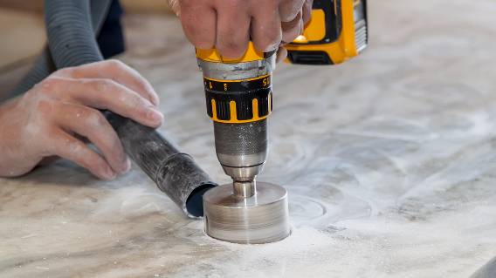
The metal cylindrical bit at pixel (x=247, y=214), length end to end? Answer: 2.7 in
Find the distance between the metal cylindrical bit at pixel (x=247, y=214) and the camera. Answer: 38.7 in
